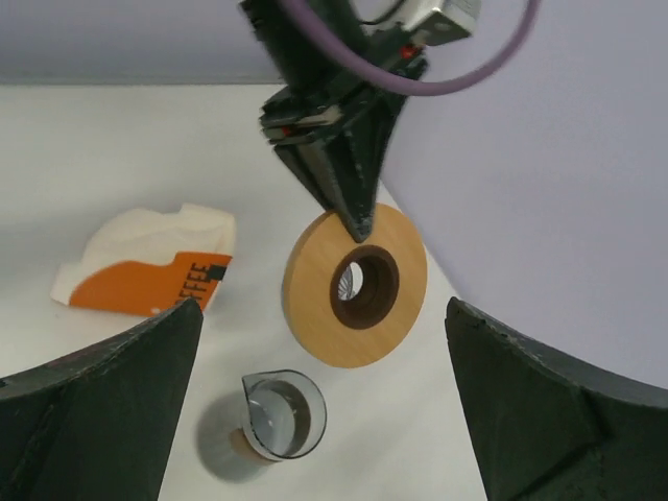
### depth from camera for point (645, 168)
About 0.516 metres.

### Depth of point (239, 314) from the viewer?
About 0.499 metres.

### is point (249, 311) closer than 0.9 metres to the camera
Yep.

